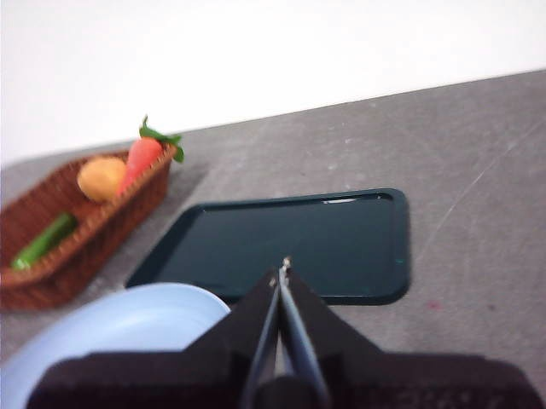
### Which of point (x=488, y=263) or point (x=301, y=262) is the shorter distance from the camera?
Point (x=488, y=263)

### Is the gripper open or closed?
It looks closed.

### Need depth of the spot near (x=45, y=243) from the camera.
About 42.9cm

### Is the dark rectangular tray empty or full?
It's empty.

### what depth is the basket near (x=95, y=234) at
About 39.2cm

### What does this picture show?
A gripper points over a grey surface that holds a dark rectangular tray, a light-blue plate and a brown basket with what look like vegetables or fruit in it.

